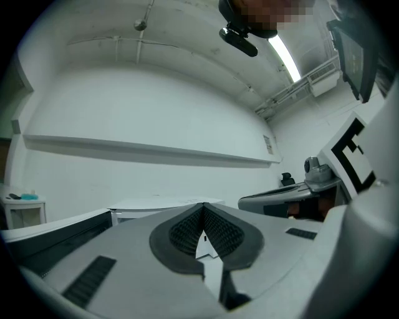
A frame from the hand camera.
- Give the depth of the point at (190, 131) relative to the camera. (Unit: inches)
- 43.9 in
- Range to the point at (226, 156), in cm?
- 136.2 cm
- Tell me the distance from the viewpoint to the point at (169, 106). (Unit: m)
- 1.077 m
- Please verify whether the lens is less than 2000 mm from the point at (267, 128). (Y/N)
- N
